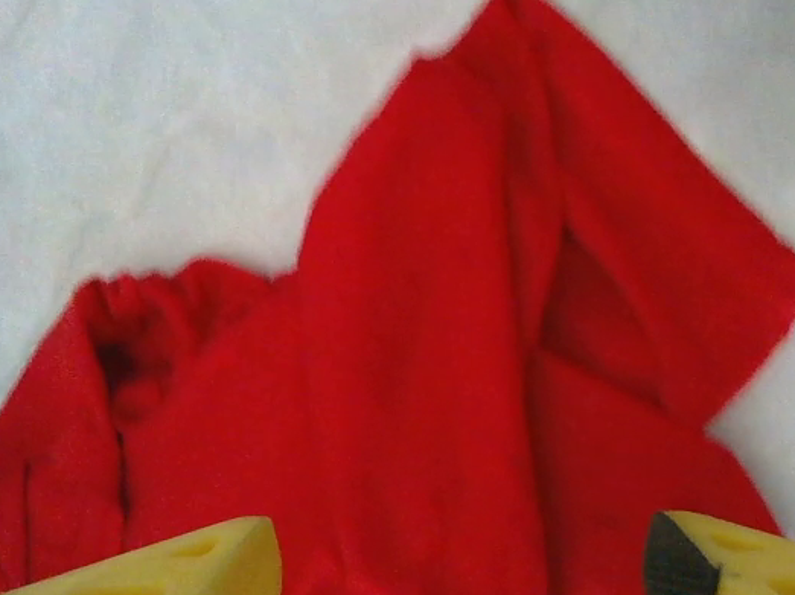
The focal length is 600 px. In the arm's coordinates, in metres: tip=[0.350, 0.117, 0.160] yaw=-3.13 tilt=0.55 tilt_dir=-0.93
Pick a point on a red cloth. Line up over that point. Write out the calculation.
Red cloth: pixel (460, 407)
Going straight down, the gripper lands at: (583, 407)
Offset right in the picture ≈ -0.045 m
Offset up in the picture ≈ 0.000 m
Picture right, in the arm's axes = (cos(yaw), sin(yaw)) = (cos(-3.13), sin(-3.13)) = (-1.000, -0.012)
Picture up, in the arm's axes = (-sin(yaw), cos(yaw)) = (0.012, -1.000)
Move = offset right × picture right + offset up × picture up = -0.045 × (-1.000, -0.012) + 0.000 × (0.012, -1.000) = (0.045, 0.001) m
Target = tip + move = (0.350, 0.117) + (0.045, 0.001) = (0.395, 0.118) m
Length of the move = √(0.045² + 0.001²) = 0.045 m
Lined up before the move (within 0.02 m)? 0.045 ≥ 0.02, so no
